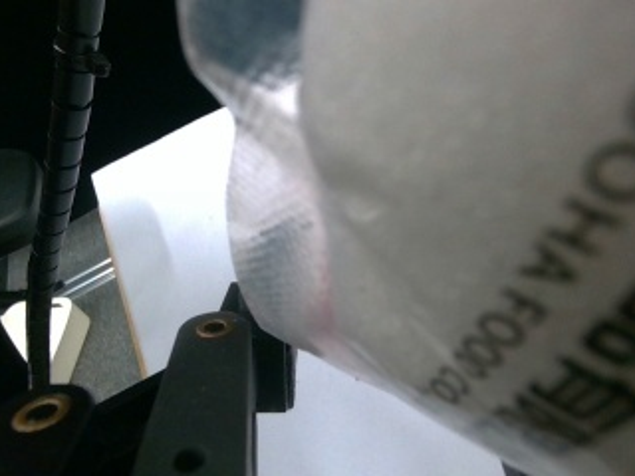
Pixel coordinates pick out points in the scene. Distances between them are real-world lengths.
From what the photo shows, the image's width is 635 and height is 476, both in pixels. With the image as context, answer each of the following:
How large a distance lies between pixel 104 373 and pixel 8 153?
0.916 meters

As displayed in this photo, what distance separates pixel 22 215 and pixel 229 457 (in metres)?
0.229

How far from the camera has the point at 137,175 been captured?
35.5 centimetres

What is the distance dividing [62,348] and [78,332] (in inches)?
2.70

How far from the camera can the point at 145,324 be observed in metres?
0.270

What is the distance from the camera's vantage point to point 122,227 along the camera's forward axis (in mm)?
325

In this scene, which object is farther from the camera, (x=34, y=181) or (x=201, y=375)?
(x=34, y=181)

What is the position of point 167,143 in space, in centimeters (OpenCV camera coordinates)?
(-12.8, -8.1, 37.0)

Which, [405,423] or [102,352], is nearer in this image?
[405,423]

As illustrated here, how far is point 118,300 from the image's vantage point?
1.158 m

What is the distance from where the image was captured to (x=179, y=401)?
63mm

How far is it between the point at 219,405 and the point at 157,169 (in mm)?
324

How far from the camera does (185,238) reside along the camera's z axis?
0.997 ft

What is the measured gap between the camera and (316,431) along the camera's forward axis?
207mm

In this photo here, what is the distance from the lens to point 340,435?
0.666ft

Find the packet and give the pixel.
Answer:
(497,217)

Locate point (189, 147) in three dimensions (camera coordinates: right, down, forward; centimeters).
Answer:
(-10.7, -7.5, 36.1)

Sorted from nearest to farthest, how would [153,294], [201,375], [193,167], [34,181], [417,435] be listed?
[201,375] < [417,435] < [34,181] < [153,294] < [193,167]
